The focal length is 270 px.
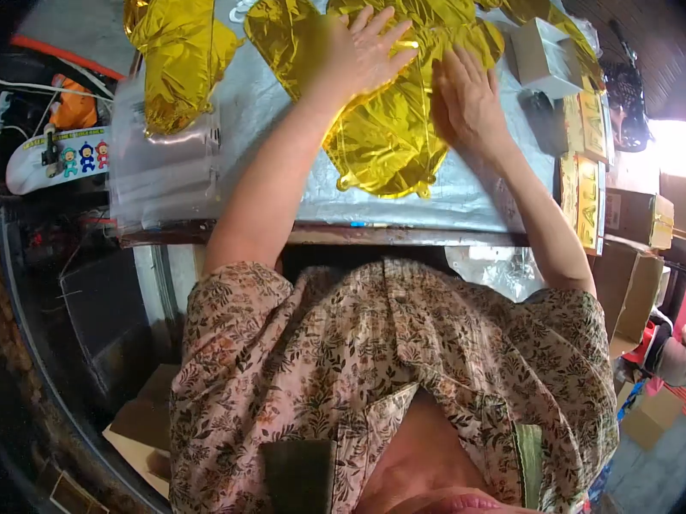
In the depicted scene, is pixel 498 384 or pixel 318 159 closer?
pixel 498 384

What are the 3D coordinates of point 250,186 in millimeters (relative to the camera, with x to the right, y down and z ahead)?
(-94, -71, 252)

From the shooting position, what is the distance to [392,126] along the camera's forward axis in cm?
31.4

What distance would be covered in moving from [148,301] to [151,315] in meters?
0.065

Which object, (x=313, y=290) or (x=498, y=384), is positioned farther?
(x=313, y=290)

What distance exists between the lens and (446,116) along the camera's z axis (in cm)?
29.5

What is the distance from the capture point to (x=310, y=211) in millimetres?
335

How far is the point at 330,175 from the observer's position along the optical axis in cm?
32.8

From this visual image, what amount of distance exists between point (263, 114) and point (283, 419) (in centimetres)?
34.3

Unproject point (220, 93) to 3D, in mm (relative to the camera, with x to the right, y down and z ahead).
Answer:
(-174, -229, 292)

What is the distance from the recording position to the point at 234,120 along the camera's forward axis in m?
0.303

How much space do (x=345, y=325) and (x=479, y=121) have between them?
275mm

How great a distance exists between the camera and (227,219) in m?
0.252

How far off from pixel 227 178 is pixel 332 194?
0.145 meters

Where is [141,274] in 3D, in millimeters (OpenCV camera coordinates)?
(-883, 79, 911)

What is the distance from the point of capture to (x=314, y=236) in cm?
33.4

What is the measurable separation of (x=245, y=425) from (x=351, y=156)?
313 mm

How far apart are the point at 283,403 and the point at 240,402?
32 millimetres

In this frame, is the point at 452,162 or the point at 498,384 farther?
the point at 452,162

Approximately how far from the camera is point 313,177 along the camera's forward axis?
328 mm

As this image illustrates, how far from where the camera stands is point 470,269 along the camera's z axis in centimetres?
103.1
